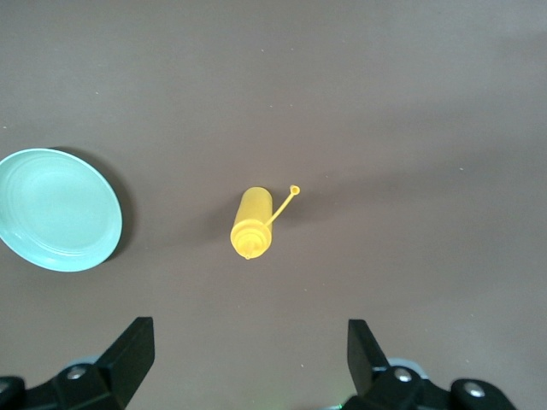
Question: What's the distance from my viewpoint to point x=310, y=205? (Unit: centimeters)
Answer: 51.9 cm

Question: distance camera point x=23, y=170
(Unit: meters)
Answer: 0.485 m

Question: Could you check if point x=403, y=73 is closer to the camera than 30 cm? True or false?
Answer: False

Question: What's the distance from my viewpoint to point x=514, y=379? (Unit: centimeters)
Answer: 64.7 cm

